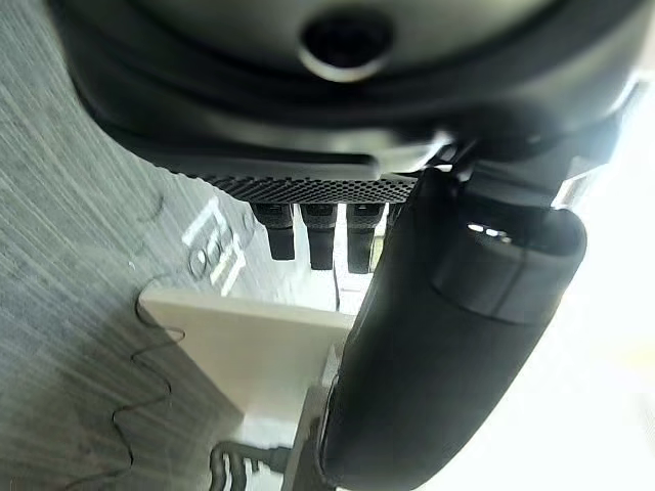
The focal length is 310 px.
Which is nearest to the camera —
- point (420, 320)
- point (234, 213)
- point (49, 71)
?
point (420, 320)

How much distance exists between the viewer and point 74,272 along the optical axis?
2.327ft

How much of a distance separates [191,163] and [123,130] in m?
0.014

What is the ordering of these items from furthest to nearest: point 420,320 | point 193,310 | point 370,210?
point 193,310 → point 370,210 → point 420,320

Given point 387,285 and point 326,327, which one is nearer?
point 387,285

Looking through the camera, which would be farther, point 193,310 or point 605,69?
point 193,310

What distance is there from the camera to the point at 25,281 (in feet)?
2.021

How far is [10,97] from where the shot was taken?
54.8cm

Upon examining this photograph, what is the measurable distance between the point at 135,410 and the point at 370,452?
1.120 metres

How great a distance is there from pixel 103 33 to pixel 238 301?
879 mm

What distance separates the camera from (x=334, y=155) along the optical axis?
0.061 metres

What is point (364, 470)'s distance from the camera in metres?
0.089

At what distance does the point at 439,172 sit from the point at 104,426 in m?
1.109

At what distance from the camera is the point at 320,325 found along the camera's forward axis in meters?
0.827

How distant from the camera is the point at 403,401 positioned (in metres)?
0.074

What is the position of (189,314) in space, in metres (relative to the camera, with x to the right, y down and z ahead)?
(-0.453, 0.167, 0.924)

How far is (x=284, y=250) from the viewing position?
0.652 ft

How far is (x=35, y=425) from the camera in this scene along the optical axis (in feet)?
2.170

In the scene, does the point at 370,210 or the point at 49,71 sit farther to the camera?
the point at 49,71

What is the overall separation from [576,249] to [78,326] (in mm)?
963

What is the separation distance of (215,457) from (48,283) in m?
0.596

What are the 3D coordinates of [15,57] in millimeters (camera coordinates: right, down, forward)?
(-592, -363, 543)

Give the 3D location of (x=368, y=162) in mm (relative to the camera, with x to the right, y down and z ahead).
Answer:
(5, -19, 62)
